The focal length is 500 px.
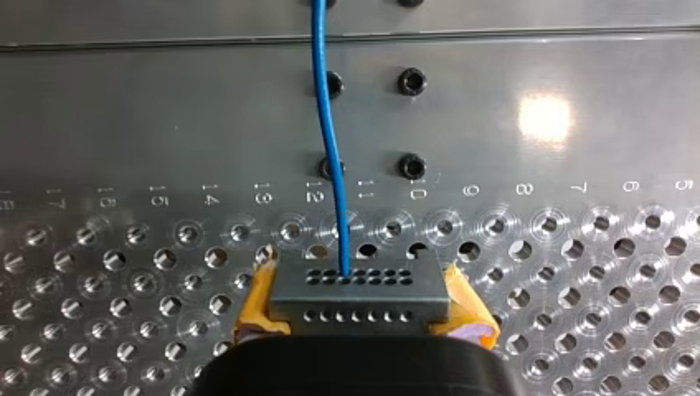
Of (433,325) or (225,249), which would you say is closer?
(433,325)

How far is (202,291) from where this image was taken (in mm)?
201

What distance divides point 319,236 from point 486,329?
9.8cm

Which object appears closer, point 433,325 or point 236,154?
point 433,325

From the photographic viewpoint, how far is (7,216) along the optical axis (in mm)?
194

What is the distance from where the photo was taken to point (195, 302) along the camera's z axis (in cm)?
20.2

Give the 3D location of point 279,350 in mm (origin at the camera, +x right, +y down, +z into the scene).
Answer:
(-12, 22, 79)

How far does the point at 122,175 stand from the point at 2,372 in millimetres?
103

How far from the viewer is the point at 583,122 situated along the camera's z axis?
0.185 metres

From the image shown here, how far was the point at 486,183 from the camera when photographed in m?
0.190

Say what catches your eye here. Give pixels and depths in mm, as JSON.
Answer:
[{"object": "connector", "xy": [360, 292], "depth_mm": 108}]

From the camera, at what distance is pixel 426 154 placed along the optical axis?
0.616ft

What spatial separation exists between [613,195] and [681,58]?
0.176ft

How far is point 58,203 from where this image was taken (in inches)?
7.59

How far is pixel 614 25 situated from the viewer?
0.579 ft

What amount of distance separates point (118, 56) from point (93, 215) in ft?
0.200

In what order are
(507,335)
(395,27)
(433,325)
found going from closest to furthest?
(433,325) < (395,27) < (507,335)

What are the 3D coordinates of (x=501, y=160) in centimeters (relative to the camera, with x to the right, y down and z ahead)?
(5.6, -1.9, 18.8)
